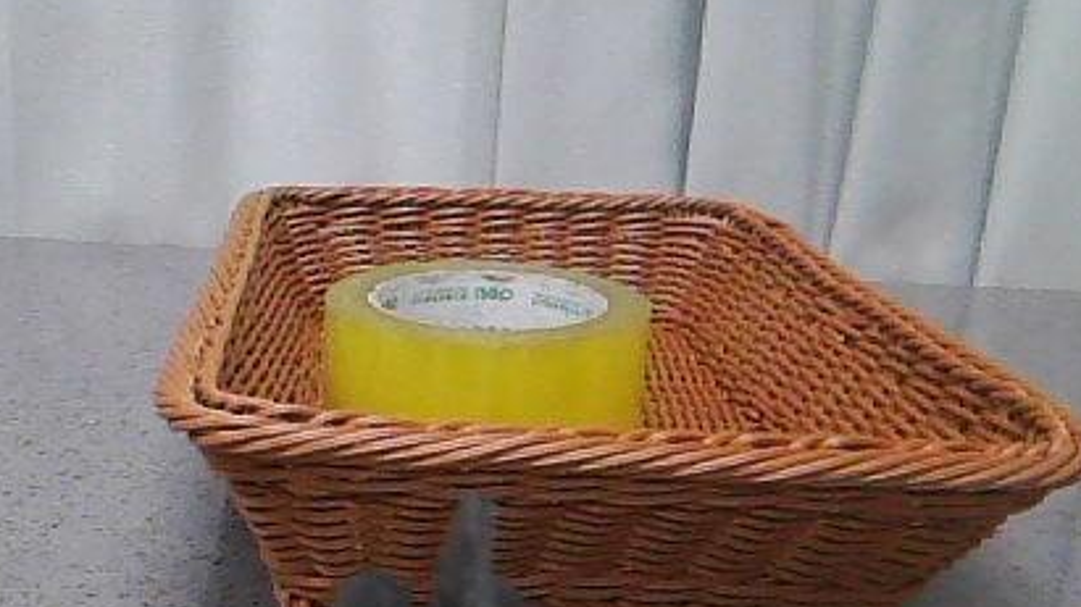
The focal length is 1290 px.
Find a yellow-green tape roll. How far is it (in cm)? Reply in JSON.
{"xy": [453, 340], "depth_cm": 39.1}
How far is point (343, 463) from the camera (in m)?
0.296
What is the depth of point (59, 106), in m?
0.757
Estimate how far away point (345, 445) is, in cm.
29.5
